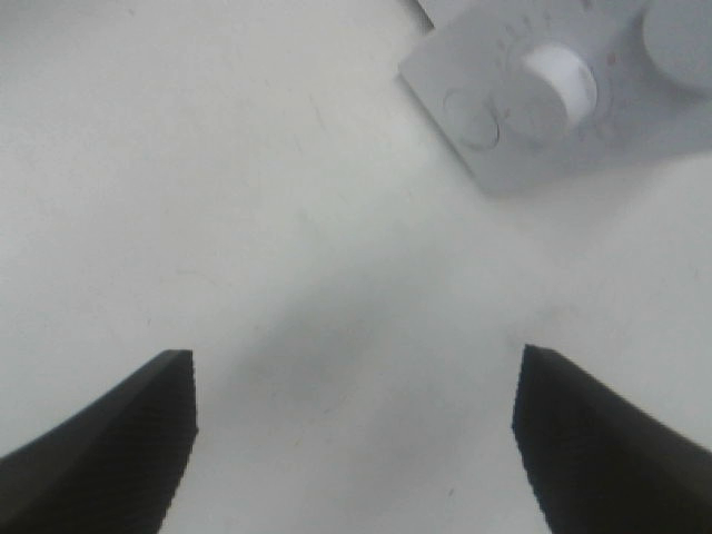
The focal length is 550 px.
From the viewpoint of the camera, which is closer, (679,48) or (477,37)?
(679,48)

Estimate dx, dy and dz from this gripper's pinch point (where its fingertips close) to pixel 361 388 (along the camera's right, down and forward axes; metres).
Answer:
(0.003, 0.048, 0.188)

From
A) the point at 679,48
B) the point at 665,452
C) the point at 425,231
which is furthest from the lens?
the point at 425,231

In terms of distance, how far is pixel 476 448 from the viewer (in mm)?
330

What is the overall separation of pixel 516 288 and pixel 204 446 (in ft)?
0.658

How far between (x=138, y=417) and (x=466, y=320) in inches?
10.29

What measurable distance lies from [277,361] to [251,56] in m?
0.162

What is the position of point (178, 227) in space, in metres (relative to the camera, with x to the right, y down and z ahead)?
(-0.089, -0.009, 0.280)

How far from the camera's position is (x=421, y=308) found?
322mm

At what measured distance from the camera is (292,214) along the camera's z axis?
29.9 cm

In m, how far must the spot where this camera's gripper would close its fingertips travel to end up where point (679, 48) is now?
0.134

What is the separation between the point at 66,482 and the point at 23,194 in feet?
0.752

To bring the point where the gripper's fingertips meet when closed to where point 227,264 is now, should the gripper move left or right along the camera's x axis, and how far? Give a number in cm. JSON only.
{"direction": "left", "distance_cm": 6.6}

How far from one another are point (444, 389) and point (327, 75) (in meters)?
0.192

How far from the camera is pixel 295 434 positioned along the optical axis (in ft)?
0.971

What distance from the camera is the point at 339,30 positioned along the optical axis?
31.1 cm

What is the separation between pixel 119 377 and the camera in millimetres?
269

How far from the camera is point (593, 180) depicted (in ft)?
1.199

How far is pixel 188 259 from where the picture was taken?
281 millimetres

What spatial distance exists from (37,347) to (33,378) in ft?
0.047

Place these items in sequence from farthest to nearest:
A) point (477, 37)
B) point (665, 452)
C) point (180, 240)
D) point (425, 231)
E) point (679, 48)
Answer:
point (425, 231), point (180, 240), point (477, 37), point (679, 48), point (665, 452)

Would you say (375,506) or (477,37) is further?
(375,506)

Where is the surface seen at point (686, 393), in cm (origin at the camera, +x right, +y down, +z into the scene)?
(22.7, 10.2, 38.5)

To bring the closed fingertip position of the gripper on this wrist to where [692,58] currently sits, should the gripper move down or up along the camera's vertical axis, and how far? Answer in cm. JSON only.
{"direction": "up", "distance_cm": 8.5}

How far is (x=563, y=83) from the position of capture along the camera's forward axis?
0.680 feet

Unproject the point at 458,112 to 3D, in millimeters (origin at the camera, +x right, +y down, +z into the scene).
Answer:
(54, -69, 289)

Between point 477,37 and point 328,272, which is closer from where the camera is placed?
point 477,37
